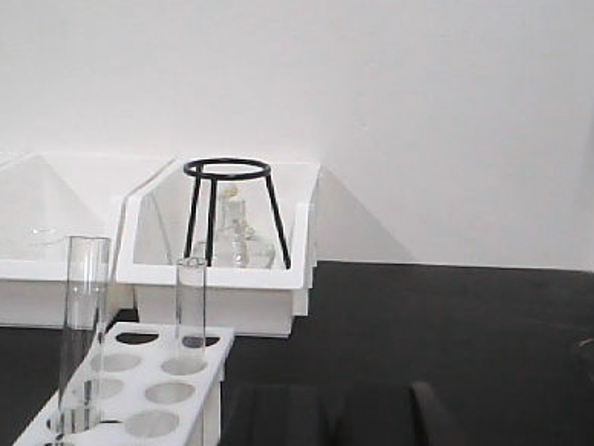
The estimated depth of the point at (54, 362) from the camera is 601 mm.
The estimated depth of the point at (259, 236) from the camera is 740 mm.
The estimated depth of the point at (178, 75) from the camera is 813 mm.
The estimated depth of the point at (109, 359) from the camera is 399 mm.
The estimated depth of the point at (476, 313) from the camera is 711 mm.
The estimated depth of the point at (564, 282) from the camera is 791 mm.
